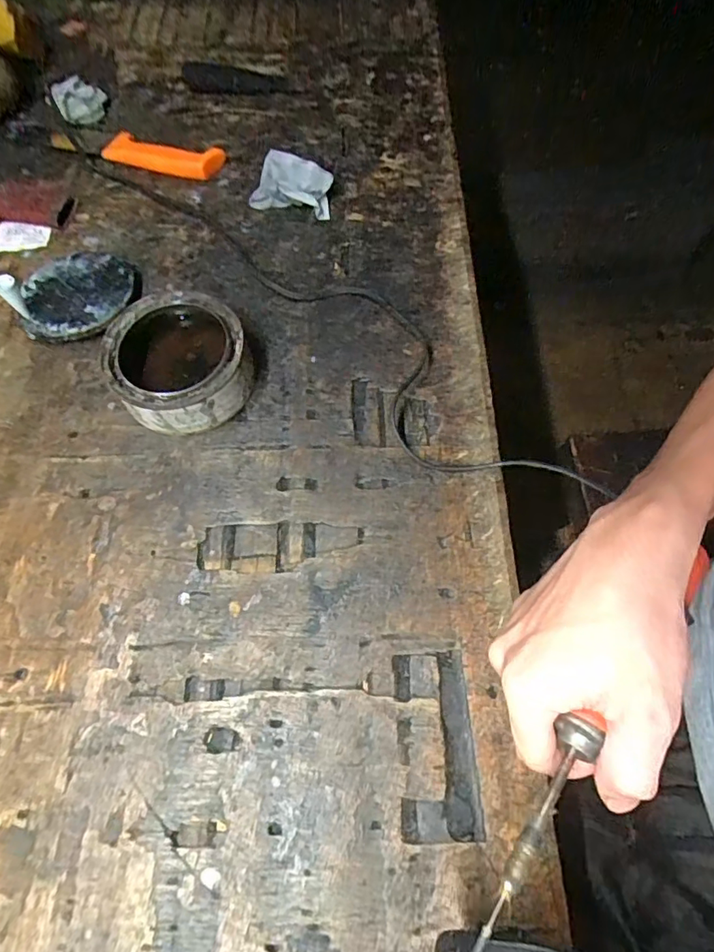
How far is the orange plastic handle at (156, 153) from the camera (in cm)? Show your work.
Edge pixels: (104, 147), (222, 167)
Physical size: about 11.8 cm
Apparent size = sqrt((222 - 104)^2 + (167 - 147)^2) = 120 px
Focal length: about 520 px
Distance = focal length * physical size / apparent size = 520 * 11.8 / 120 = 51.1 cm
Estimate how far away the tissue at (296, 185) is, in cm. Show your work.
Edge pixels: (249, 199), (329, 212)
Physical size: about 7.8 cm
Apparent size = sqrt((329 - 249)^2 + (212 - 199)^2) = 81 px
Distance = focal length * physical size / apparent size = 520 * 7.8 / 81 = 50.1 cm
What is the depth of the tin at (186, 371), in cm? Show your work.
Edge pixels: (101, 362), (254, 362)
Physical size: about 11.9 cm
Apparent size = 254 - 101 = 153 px
Distance = focal length * physical size / apparent size = 520 * 11.9 / 153 = 40.4 cm
